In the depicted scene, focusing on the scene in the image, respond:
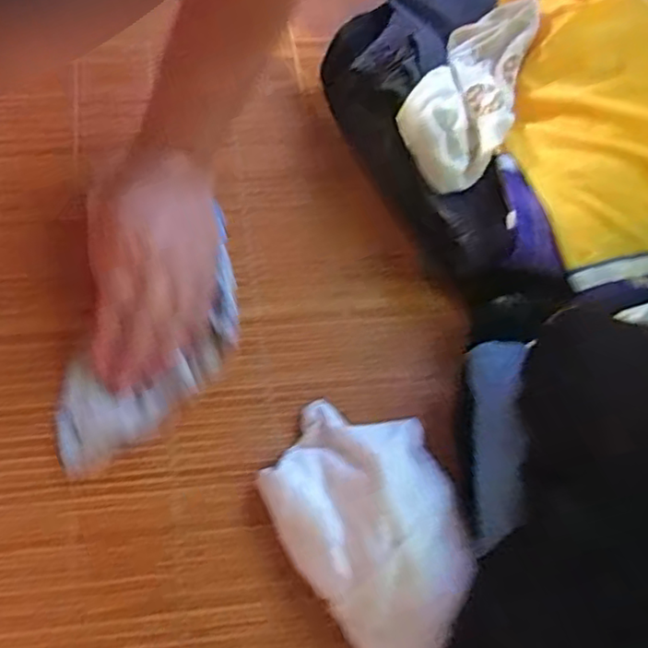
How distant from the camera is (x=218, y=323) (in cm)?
39.2

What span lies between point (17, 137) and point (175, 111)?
0.153 m

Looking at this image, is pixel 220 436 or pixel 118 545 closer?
pixel 118 545

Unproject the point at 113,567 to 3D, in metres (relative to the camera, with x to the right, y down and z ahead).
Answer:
(-0.118, 0.133, 0.339)

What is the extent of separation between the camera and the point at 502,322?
401 millimetres

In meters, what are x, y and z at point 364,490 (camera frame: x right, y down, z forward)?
(0.018, 0.088, 0.352)

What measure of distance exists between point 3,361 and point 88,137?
0.588 feet

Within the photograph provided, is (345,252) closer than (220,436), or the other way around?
(220,436)

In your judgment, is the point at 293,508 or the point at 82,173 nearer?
the point at 293,508

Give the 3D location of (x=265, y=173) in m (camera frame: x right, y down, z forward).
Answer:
(-0.047, -0.117, 0.459)

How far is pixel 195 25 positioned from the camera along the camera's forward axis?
1.123ft

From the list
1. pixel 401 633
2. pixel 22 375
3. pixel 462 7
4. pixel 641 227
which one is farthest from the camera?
pixel 462 7

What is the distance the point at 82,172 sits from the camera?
0.425 meters

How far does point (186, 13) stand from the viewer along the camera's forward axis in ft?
1.110

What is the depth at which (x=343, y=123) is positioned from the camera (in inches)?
18.76

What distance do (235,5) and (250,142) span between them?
134 millimetres

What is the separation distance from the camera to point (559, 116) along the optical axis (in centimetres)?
43.7

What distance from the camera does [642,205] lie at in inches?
16.65

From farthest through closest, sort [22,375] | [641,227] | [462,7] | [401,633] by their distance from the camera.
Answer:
[462,7] > [641,227] > [22,375] > [401,633]

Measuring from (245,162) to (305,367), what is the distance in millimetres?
164

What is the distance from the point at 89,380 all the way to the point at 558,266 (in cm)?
30.2

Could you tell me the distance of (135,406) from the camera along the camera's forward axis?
1.192ft

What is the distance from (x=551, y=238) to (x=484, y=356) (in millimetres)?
88
